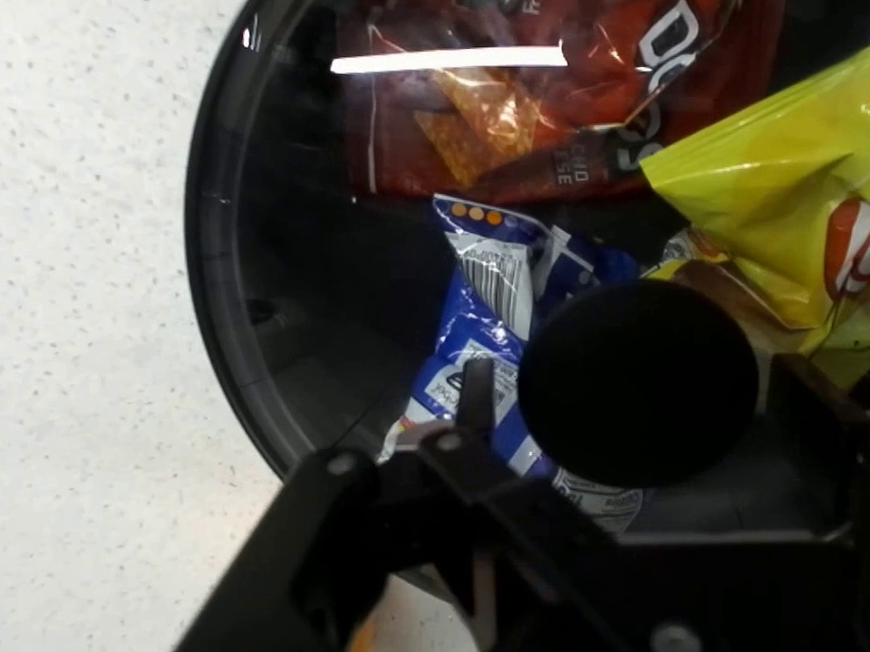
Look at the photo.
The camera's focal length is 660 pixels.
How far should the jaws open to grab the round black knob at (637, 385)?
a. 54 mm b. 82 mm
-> a.
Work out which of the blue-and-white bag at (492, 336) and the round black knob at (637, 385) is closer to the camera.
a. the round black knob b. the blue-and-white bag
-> a.
